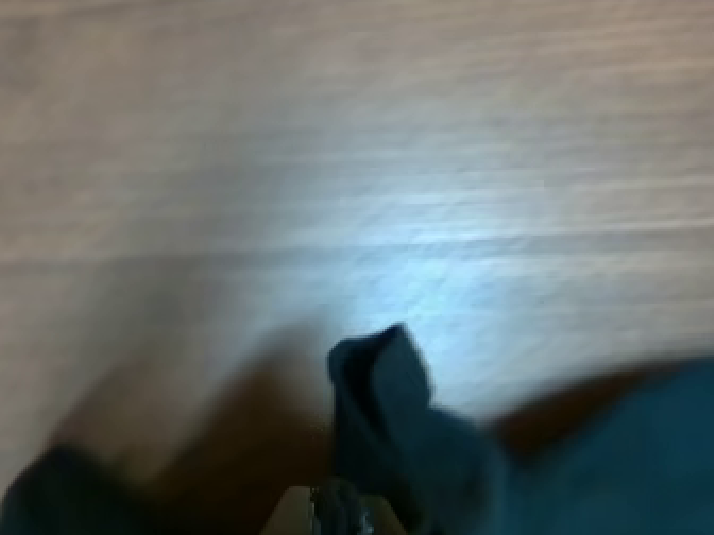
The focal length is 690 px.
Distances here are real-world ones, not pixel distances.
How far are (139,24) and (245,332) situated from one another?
6.32 inches

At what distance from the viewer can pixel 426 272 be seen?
342mm

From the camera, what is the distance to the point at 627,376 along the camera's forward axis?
1.146 feet

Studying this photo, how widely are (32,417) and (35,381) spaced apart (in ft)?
0.06

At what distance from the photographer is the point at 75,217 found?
0.33 metres

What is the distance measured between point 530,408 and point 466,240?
0.09m

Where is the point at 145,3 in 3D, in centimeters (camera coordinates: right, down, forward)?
(-10.5, -13.1, 34.0)

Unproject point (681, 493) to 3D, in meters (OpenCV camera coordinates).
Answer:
(0.161, 0.113, 0.343)

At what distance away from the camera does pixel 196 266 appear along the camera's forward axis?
330 millimetres

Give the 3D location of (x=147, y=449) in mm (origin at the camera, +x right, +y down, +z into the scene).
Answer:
(-98, 85, 319)

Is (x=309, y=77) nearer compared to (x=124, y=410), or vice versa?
(x=124, y=410)

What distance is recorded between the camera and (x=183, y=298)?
328mm

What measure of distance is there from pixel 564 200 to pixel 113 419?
9.67 inches

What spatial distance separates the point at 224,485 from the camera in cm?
32.1

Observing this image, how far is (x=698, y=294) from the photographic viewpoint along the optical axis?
0.36 metres

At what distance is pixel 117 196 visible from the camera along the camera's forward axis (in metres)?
0.33

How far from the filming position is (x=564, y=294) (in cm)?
34.9

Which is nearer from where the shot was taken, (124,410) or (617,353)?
(124,410)

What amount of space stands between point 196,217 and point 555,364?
19.1 centimetres

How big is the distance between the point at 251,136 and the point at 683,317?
0.24 metres
